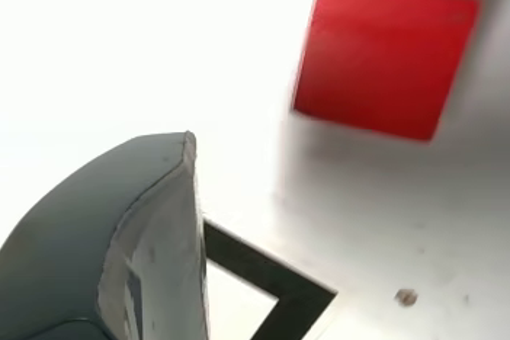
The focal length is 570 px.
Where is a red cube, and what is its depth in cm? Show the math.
Pixel: (387, 50)
Edge pixels: (306, 30), (459, 65)
Span in the image = sqrt((459 - 306)^2 + (65 - 30)^2) = 157 px
Actual span: about 4.1 cm
Distance = focal length * actual span / span in the image = 570 * 4.1 / 157 = 14.9 cm
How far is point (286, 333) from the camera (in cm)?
25.0
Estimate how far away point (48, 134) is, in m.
0.24
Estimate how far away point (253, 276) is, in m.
0.24
